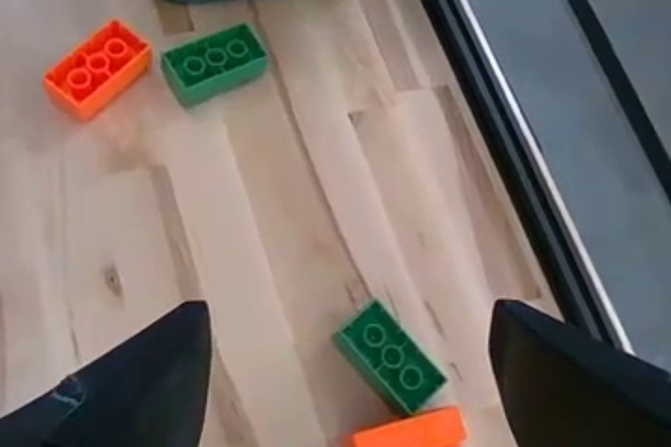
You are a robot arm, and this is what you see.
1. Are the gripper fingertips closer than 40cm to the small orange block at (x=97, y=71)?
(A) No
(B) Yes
B
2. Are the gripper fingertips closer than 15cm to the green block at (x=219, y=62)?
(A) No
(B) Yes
A
